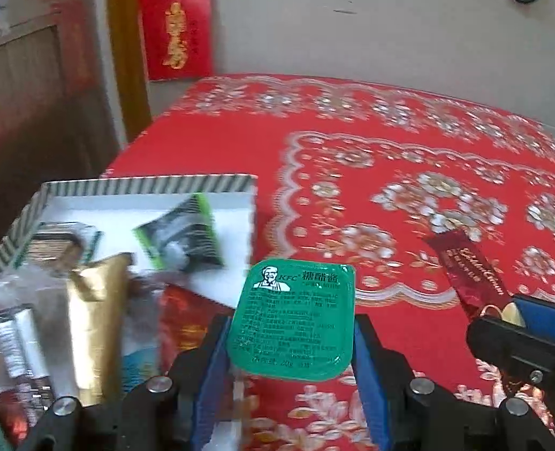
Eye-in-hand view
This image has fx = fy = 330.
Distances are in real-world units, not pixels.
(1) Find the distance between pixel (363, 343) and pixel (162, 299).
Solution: about 11.9 centimetres
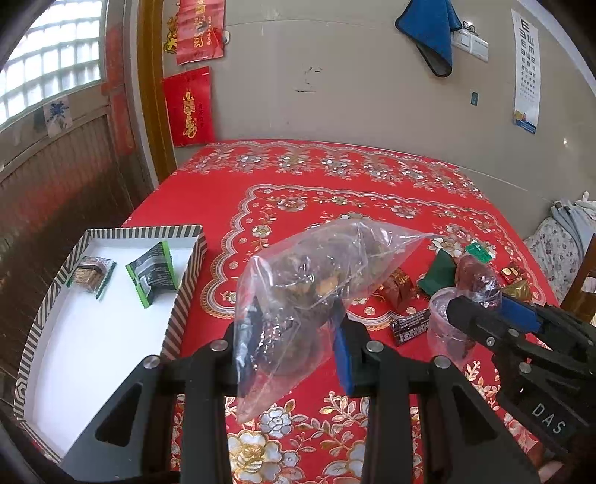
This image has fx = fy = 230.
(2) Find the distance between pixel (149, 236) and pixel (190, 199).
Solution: about 13.6 centimetres
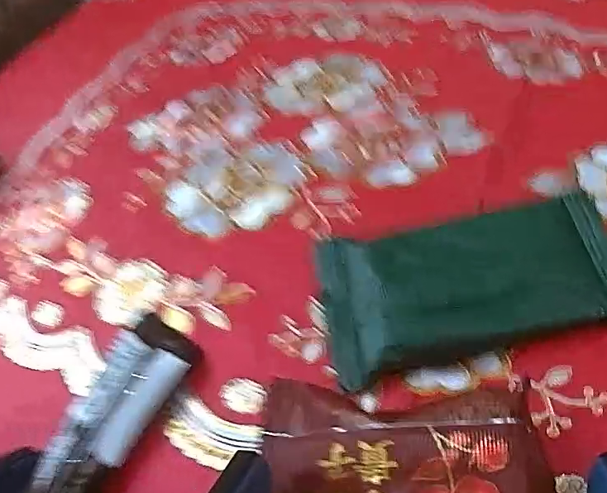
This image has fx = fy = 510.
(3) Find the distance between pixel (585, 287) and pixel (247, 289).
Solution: about 10.9 centimetres
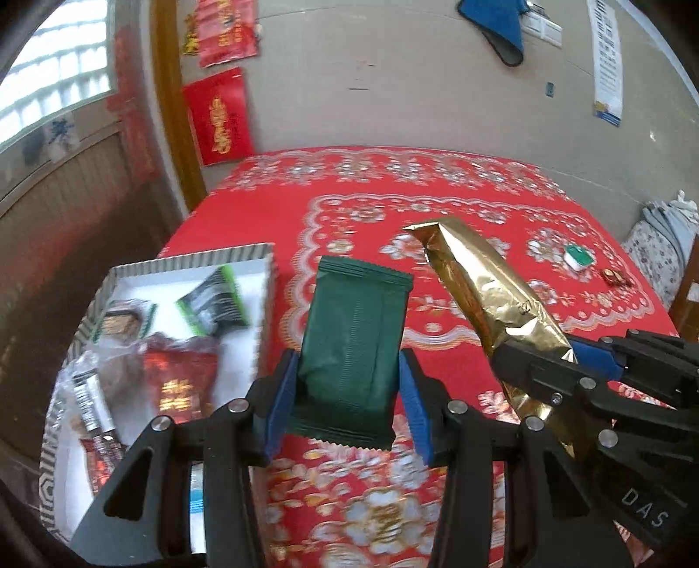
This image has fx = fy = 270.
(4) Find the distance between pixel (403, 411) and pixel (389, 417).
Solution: about 7.8 centimetres
